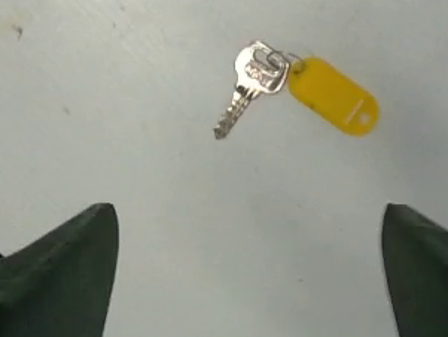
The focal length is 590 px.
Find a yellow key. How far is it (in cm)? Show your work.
Position in the image: (326, 91)
Endpoints: (292, 67), (374, 124)
Span in pixels = √((374 - 292)² + (124 - 67)²) = 100 px
Actual span ≈ 4.9 cm
Depth = focal length × actual span / span in pixels = 590 × 4.9 / 100 = 28.9 cm
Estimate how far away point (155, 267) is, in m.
0.326
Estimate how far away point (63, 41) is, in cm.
29.0
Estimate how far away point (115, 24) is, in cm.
28.4
